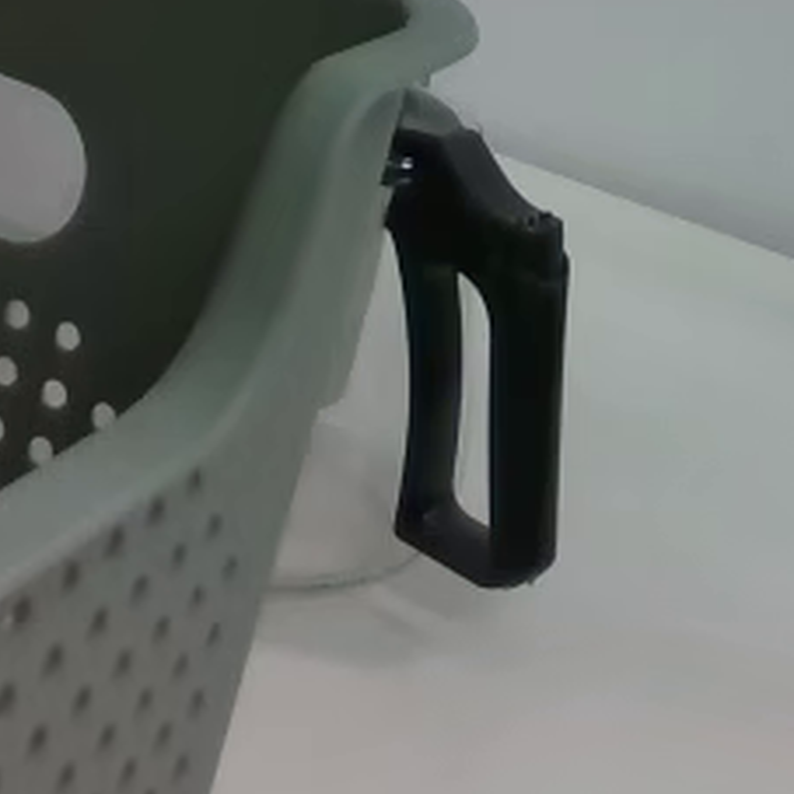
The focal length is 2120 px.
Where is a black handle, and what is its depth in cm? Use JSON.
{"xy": [463, 222], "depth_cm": 49.2}
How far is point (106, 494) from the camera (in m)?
0.214
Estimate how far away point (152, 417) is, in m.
0.232
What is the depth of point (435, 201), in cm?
49.6
